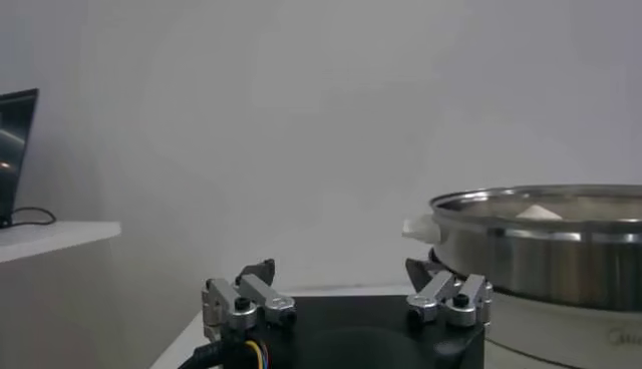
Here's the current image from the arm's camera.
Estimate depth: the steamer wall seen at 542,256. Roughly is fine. 27 cm
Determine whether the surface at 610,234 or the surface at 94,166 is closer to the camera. the surface at 610,234
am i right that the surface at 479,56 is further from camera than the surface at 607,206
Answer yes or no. yes
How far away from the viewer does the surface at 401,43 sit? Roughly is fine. 67 cm
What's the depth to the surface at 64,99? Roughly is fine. 72 cm
